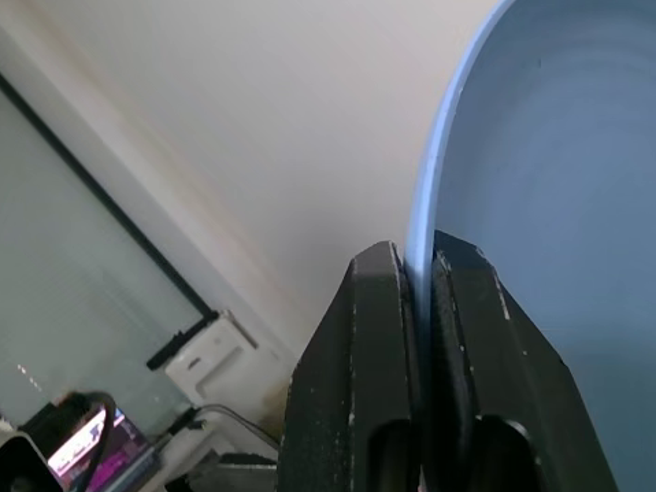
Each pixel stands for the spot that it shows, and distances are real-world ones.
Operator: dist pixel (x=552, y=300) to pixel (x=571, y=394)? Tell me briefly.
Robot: Close to 7.2 cm.
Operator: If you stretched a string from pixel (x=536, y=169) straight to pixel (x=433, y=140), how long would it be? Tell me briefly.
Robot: I get 5.4 cm.
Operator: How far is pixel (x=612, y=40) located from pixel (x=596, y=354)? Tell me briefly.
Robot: They're about 8.3 cm apart.
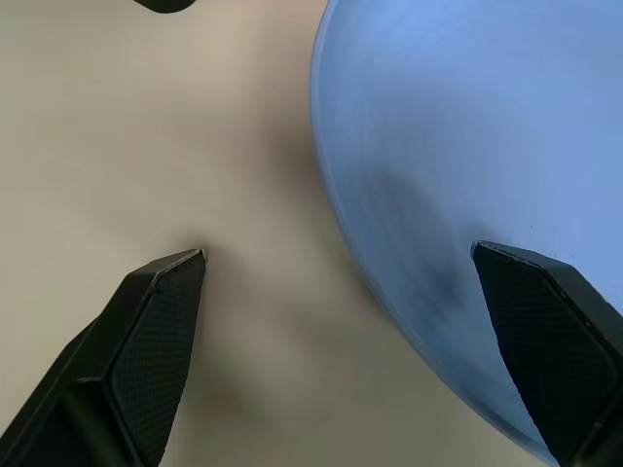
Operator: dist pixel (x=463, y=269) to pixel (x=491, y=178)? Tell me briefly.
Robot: Close to 3.2 cm.
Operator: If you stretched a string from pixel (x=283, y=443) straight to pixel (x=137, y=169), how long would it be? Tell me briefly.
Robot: I get 8.4 cm.
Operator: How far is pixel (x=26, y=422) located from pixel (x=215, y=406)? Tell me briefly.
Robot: They're about 4.5 cm apart.
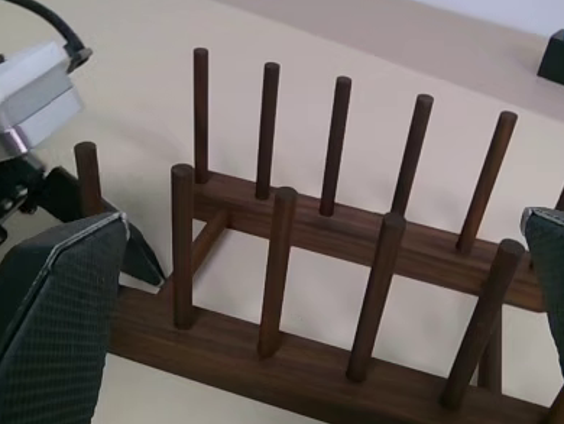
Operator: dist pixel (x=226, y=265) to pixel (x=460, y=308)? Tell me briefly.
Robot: Close to 12.0 cm.
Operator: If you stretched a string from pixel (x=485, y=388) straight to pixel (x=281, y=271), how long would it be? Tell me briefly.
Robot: I get 10.2 cm.
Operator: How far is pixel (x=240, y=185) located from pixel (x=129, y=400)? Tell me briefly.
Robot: They're about 14.3 cm apart.
